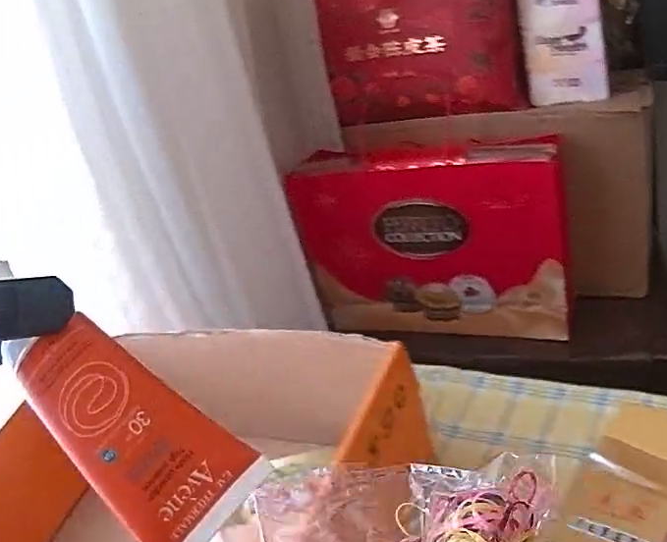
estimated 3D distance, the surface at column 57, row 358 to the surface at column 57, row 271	32.2 cm
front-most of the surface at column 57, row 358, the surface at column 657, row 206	the surface at column 57, row 358
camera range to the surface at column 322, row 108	76.0 cm
